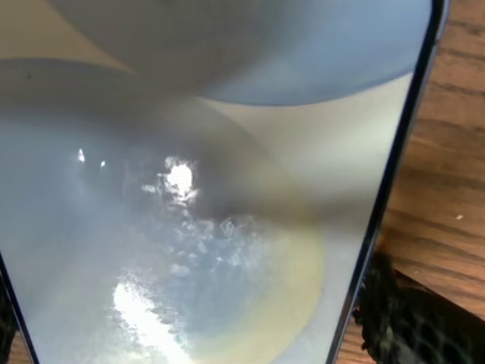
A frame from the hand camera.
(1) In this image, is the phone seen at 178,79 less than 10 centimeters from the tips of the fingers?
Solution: Yes
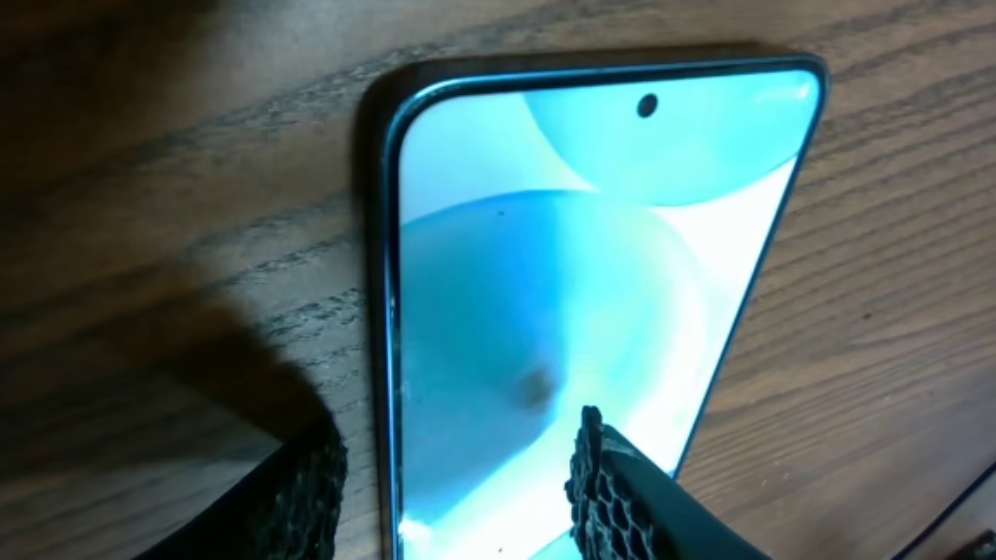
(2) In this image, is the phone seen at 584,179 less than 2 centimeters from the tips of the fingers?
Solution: No
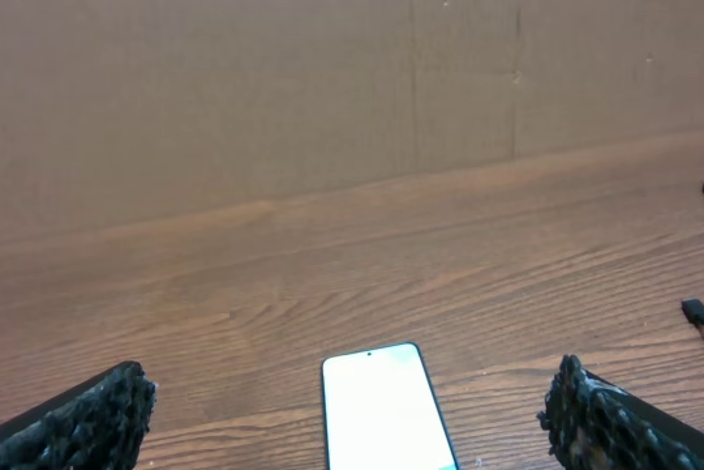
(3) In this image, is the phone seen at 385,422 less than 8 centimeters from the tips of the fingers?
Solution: No
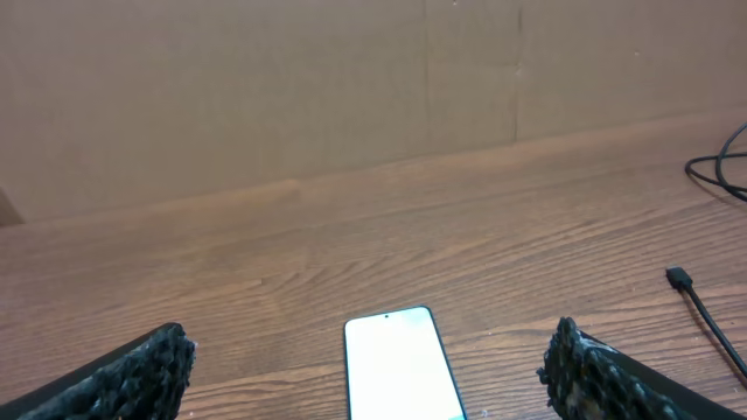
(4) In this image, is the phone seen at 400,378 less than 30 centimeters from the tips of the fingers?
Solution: Yes
